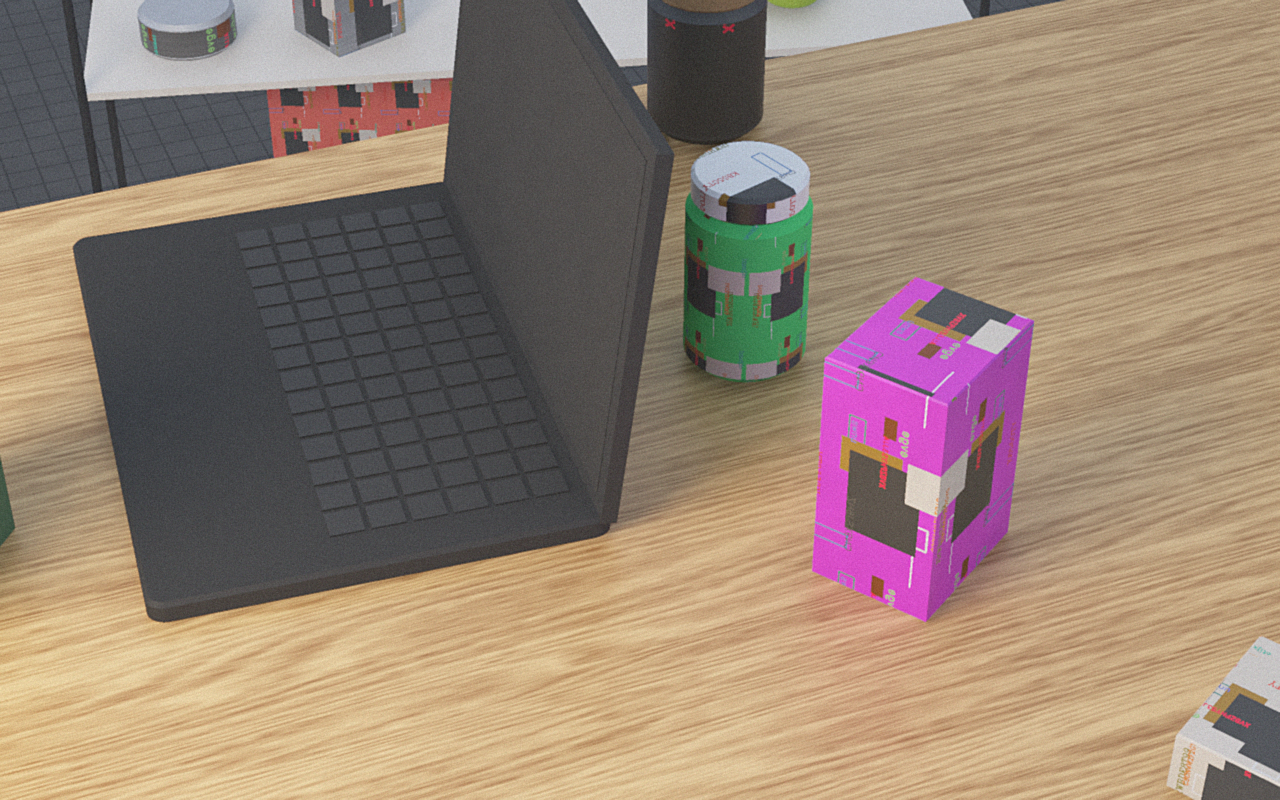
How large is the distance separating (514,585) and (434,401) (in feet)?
0.419

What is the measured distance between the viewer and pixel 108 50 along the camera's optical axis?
6.687 ft

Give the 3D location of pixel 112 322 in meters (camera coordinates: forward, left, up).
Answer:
(1.162, 0.267, 0.039)

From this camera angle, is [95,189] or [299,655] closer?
[299,655]

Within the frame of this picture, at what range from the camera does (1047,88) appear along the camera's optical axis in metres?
1.383

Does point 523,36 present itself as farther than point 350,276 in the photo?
No

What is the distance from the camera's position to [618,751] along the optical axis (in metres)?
0.937

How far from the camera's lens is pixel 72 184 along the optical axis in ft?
9.093

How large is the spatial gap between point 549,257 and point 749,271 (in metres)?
0.096

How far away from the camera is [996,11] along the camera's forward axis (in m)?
3.138

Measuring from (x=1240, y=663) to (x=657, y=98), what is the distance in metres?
0.530

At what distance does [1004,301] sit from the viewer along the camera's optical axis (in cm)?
120.0

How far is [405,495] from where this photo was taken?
1.051 meters

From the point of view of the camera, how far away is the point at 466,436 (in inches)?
42.79

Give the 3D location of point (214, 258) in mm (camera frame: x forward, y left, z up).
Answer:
(1210, 224, 75)

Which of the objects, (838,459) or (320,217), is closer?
(838,459)

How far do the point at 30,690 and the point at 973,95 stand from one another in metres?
0.685
